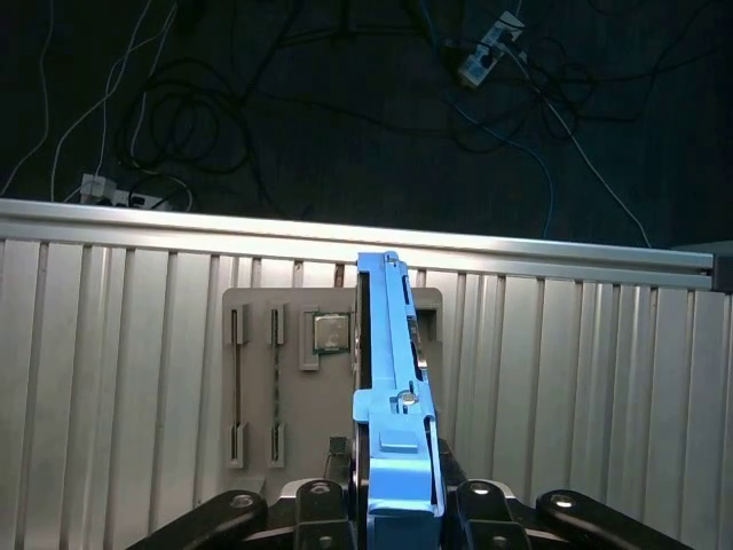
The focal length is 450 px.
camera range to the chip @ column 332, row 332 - 419 mm.
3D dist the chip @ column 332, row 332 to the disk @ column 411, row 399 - 288 mm.
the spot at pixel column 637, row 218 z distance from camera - 1310 mm.
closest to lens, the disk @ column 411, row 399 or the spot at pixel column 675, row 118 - The disk @ column 411, row 399.
